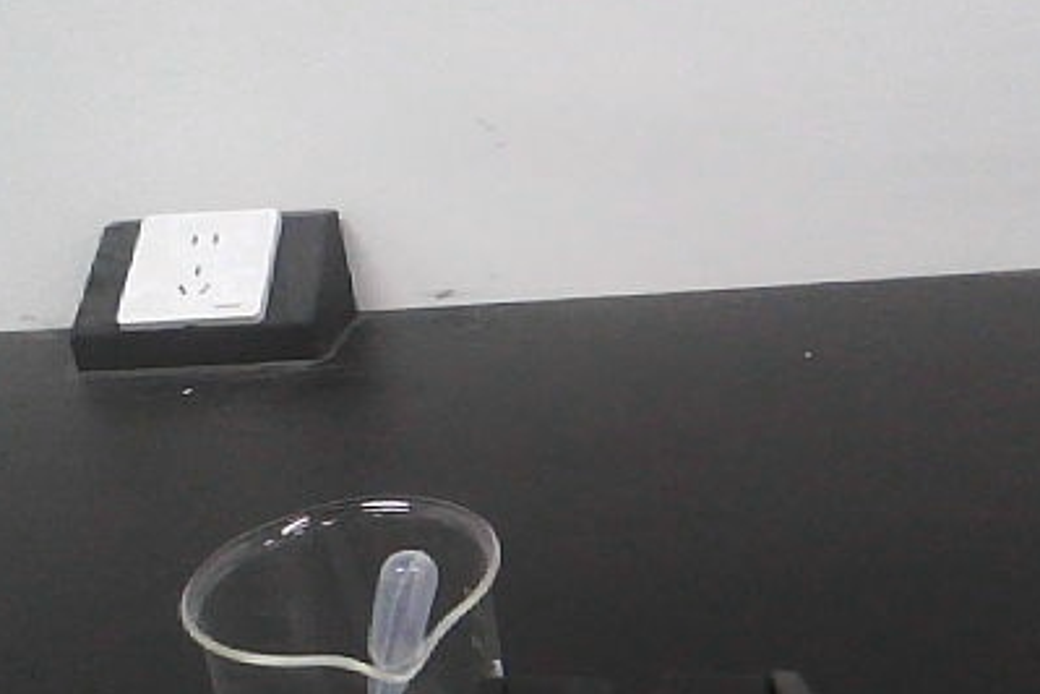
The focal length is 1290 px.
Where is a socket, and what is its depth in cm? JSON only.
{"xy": [204, 285], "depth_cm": 76.9}
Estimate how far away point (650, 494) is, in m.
0.56
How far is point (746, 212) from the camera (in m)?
0.81
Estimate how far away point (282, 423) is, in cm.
66.7
